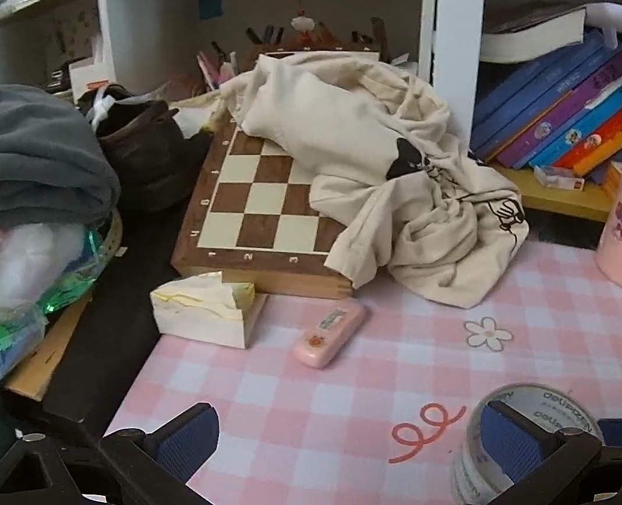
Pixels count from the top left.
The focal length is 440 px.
### Which of the spot at (429, 348) or the spot at (110, 31) is the shorter distance from the camera?
The spot at (429, 348).

### Estimate how far from the lens the spot at (342, 68) is. (in centimeters)
36.2 cm.

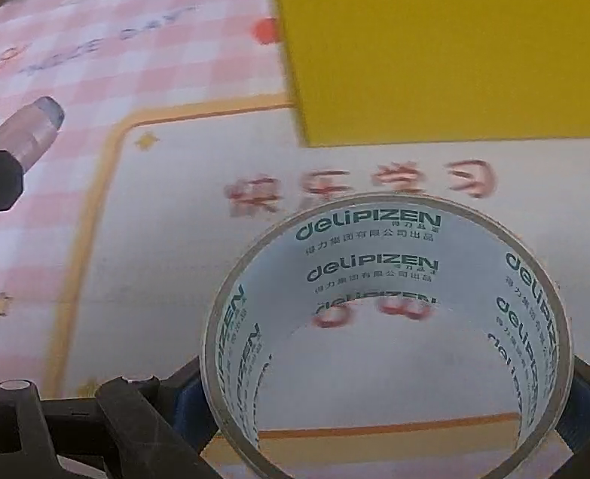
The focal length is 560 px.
### Which of the spot at (77, 224) or the spot at (310, 25) is the shorter distance from the camera?
The spot at (310, 25).

### Estimate how far from the lens the spot at (63, 237) is. (in centimeters)
30.0 cm.

